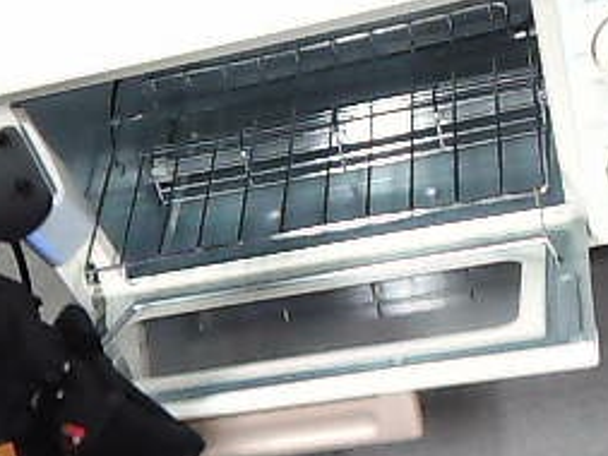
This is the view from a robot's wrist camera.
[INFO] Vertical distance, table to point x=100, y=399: 13.5 cm.
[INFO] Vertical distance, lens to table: 47.1 cm.
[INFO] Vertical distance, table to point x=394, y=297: 0.0 cm.
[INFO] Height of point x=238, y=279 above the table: 4.3 cm.
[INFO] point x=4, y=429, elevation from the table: 15.6 cm.
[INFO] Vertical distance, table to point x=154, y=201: 7.8 cm.
